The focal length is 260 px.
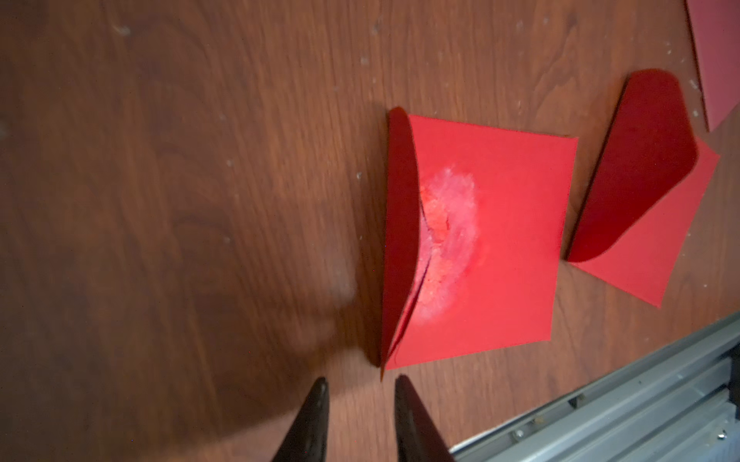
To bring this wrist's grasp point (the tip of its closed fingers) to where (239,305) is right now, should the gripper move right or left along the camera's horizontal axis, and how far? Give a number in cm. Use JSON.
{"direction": "left", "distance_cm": 4.8}

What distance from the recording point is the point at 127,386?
9.2cm

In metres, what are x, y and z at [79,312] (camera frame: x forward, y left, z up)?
(0.086, 0.094, -0.023)

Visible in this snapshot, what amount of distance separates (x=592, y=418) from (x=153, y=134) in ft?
0.96

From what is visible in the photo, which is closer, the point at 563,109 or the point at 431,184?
the point at 431,184

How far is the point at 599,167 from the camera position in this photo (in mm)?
149

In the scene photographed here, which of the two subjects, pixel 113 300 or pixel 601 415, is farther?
pixel 601 415

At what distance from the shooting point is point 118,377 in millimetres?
91

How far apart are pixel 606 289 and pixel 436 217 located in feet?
0.46

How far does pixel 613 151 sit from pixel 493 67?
0.09 meters

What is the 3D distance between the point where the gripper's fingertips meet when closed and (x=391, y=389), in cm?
3.8

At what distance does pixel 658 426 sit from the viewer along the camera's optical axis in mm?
207

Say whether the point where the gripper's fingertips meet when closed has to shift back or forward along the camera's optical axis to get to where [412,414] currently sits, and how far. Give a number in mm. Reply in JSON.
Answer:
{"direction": "back", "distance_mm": 22}

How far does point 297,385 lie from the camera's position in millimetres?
110

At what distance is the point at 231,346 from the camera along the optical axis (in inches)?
3.97

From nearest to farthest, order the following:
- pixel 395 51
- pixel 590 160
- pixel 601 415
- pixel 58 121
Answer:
1. pixel 58 121
2. pixel 395 51
3. pixel 590 160
4. pixel 601 415

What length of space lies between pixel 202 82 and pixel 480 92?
0.12 meters

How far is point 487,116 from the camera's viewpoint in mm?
125

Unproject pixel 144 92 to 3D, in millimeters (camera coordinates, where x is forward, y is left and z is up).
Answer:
(85, 72, 45)

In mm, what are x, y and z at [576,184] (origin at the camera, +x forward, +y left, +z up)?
(149, -122, 29)

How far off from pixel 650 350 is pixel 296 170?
0.918 feet

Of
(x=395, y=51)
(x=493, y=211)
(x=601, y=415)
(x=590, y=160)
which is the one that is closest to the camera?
(x=395, y=51)

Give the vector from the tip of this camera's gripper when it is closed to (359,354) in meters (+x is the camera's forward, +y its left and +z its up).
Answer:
(0.023, 0.003, 0.001)

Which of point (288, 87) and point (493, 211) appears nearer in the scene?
point (288, 87)

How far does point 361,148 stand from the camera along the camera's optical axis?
4.25 inches

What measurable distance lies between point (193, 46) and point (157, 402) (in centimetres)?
11.9

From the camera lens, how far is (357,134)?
4.21 inches
